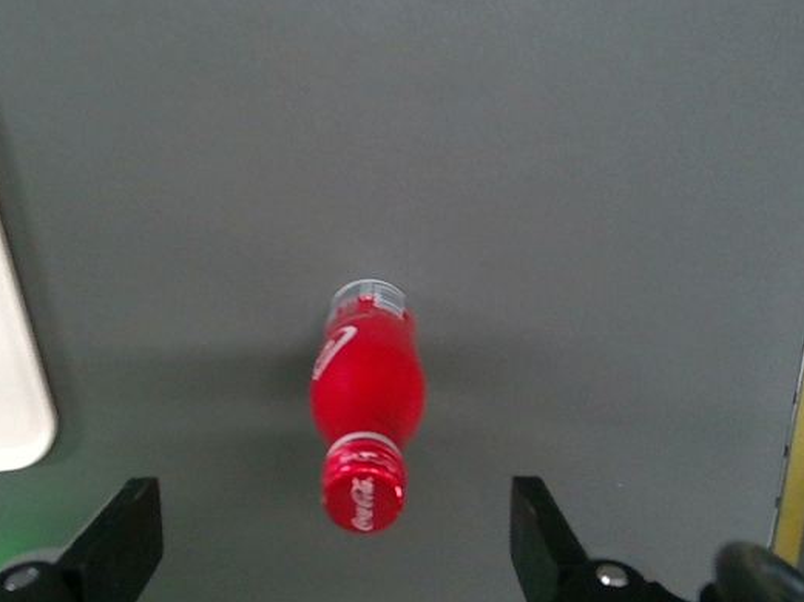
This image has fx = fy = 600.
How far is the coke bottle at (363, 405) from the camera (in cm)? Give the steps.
Actual size ≈ 4.7 cm
Endpoints: (312, 405), (423, 405)
Apparent size = 423 − 312 = 111 px
Depth = focal length × actual size ÷ apparent size = 600 × 4.7 ÷ 111 = 25.4 cm
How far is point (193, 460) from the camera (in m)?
0.392
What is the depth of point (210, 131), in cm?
33.9
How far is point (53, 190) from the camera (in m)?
0.347
